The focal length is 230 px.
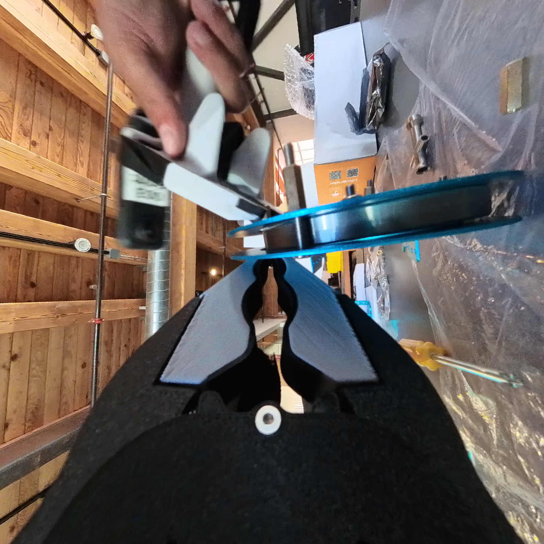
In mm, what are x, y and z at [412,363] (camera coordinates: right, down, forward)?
(42, 27, 68)

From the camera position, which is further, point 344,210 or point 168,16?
point 168,16

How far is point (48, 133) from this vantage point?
223.4 cm

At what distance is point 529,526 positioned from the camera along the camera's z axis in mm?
87

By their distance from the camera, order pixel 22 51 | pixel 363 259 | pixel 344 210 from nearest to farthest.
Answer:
pixel 344 210, pixel 363 259, pixel 22 51

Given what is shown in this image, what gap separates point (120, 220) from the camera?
0.221m

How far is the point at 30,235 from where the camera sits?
71.95 inches

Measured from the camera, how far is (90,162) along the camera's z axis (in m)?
2.629

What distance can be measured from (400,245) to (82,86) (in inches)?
140.83

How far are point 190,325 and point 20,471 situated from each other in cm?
282.0

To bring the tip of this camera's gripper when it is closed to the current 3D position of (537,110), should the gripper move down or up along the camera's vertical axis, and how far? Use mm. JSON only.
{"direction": "up", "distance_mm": 39}

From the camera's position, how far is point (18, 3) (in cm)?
183.7

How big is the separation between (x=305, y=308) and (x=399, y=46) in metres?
0.274

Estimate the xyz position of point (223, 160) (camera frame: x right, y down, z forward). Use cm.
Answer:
(-4.0, -9.0, 18.5)

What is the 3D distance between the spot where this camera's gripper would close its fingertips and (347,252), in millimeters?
1162

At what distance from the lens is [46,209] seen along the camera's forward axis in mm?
2174

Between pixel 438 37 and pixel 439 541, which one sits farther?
pixel 438 37

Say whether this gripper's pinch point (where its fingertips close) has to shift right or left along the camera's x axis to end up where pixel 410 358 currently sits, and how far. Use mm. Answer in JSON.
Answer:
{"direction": "right", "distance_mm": 42}

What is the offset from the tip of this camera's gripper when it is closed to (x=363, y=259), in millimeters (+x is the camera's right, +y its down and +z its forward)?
(208, -15, 366)

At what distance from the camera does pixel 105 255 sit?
2.441m

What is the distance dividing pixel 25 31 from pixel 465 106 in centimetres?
338.0

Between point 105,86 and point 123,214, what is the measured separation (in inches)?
137.44

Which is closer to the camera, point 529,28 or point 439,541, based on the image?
point 439,541

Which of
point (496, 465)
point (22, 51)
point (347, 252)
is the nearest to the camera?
point (496, 465)

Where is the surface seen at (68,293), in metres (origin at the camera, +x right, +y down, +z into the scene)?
(-2.130, 0.224, 2.395)

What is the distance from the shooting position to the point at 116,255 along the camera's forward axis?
2482 mm

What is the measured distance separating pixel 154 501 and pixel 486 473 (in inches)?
6.06
